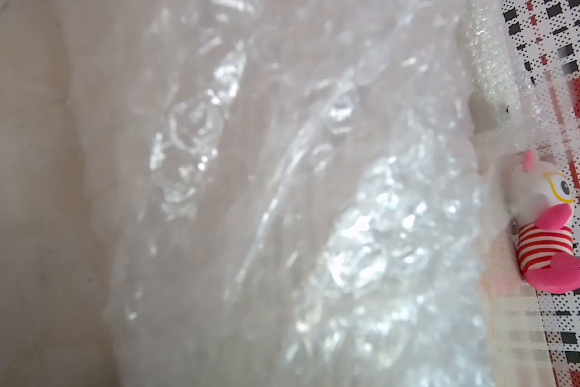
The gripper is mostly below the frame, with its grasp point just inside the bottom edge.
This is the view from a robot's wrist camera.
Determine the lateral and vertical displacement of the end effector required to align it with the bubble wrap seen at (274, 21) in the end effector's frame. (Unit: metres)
left: 0.005 m, up: 0.086 m
